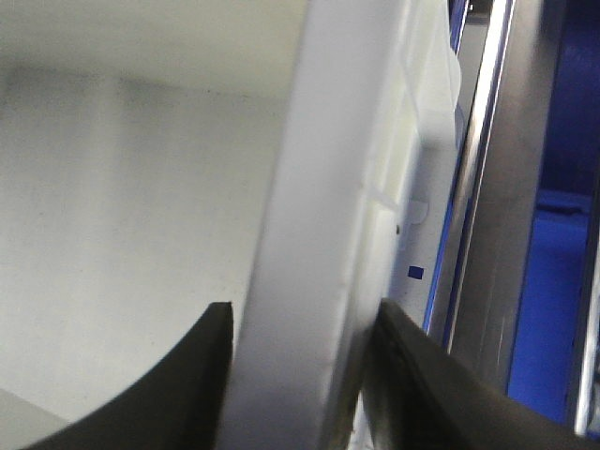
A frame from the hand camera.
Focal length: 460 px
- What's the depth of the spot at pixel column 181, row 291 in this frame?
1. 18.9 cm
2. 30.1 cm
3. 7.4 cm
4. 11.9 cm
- 2
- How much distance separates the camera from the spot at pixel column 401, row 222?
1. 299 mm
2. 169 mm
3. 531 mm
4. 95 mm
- 1
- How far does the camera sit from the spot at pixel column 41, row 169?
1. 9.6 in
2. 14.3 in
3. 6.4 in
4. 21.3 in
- 2
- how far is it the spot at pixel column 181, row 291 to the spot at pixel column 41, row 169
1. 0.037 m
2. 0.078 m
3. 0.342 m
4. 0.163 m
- 4
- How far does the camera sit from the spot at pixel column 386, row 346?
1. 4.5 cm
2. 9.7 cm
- 2
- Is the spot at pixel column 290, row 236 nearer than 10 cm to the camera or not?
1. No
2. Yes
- 2
